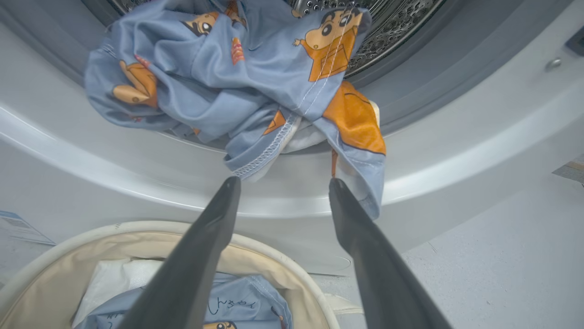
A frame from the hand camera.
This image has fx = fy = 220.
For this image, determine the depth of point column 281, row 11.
Around 15.8cm.
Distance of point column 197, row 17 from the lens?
Around 13.1cm.
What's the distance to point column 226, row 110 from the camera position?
Around 13.0cm.
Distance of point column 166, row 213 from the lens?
Around 22.2cm.
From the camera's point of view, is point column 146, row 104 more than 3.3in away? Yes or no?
Yes.
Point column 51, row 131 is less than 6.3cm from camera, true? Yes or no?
No.
